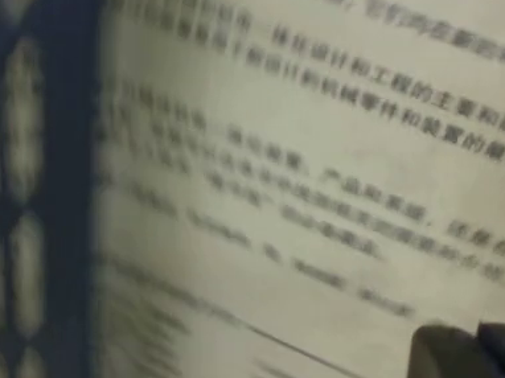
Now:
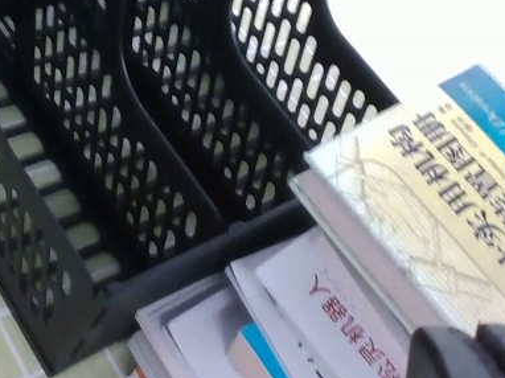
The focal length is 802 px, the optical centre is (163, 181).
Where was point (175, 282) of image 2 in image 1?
out of view
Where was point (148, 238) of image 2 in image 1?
out of view
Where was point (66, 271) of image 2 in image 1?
out of view
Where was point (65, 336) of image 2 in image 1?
out of view
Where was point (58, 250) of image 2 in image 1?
out of view
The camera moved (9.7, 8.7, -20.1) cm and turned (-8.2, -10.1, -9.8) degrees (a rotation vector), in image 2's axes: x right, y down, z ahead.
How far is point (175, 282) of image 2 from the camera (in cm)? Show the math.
Match in image 1: out of view, so can't triangulate
Depth by eye ≈ 42.0 cm
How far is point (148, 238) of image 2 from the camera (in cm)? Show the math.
Match in image 1: out of view, so can't triangulate
Depth by eye ≈ 50.8 cm
